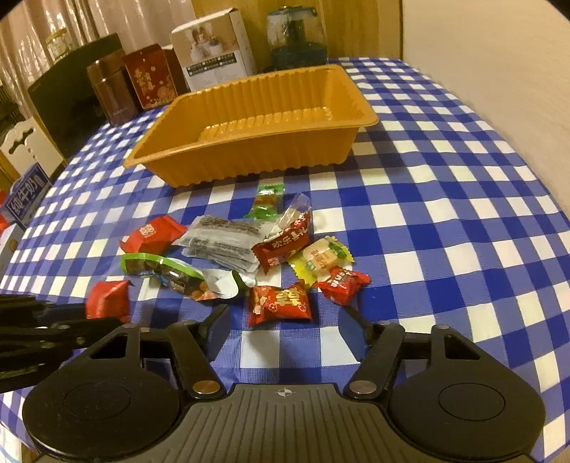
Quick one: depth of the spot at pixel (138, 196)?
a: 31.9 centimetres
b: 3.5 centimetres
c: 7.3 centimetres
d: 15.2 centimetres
a

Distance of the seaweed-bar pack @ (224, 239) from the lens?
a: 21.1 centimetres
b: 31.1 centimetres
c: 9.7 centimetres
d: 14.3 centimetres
a

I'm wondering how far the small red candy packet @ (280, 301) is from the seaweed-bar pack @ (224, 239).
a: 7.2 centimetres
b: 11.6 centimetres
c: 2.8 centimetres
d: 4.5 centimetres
a

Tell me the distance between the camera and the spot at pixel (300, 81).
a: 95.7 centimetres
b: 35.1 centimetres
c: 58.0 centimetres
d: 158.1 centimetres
b

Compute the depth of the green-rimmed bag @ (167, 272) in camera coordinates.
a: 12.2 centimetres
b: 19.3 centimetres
b

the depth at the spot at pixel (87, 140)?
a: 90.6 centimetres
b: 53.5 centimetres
b

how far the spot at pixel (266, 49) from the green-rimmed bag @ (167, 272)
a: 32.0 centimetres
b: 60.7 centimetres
b

